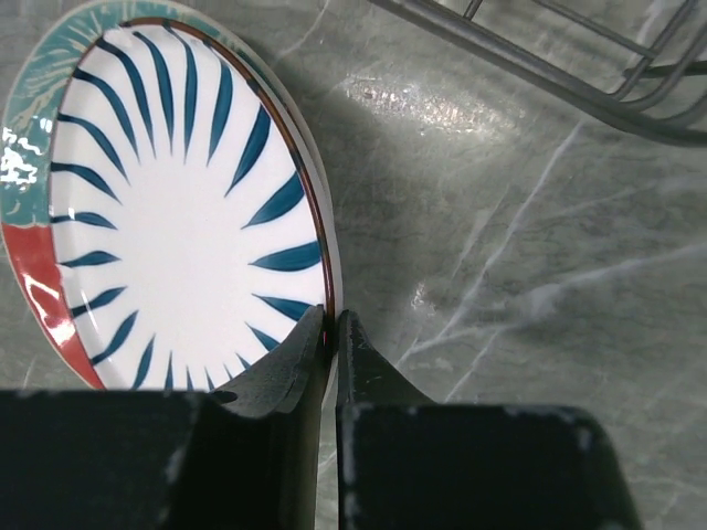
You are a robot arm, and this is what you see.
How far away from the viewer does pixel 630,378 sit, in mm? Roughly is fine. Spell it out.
One hundred eighty-five millimetres.
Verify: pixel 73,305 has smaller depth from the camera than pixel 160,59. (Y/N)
N.
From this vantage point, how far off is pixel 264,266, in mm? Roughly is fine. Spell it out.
One hundred ninety-four millimetres.
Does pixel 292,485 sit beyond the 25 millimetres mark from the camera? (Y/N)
Y.
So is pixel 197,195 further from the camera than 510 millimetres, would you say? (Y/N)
N.
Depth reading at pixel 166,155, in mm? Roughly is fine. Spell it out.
Two hundred seven millimetres.
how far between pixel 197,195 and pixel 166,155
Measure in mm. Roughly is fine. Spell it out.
Twenty-five millimetres.
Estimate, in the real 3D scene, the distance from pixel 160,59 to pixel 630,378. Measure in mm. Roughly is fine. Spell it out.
Two hundred forty-seven millimetres.
